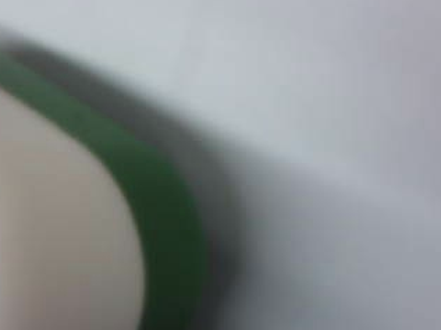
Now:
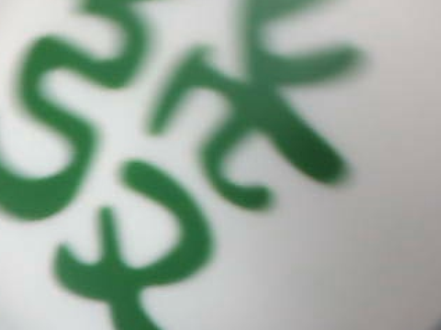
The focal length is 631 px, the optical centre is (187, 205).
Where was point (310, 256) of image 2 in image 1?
out of view
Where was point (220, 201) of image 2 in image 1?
out of view
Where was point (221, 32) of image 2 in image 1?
out of view
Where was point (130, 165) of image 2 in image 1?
out of view
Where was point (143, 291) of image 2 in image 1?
out of view
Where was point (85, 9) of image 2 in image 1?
out of view
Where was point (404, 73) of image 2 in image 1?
out of view
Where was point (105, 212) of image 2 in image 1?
out of view
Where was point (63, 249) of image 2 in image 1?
out of view
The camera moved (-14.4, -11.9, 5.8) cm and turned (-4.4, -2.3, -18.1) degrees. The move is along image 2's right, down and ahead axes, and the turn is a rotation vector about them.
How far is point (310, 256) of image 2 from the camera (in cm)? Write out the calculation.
Match in image 1: out of view, so can't triangulate
Depth by eye: about 9.9 cm
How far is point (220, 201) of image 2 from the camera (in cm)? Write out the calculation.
Match in image 1: out of view, so can't triangulate
Depth by eye: about 10.0 cm
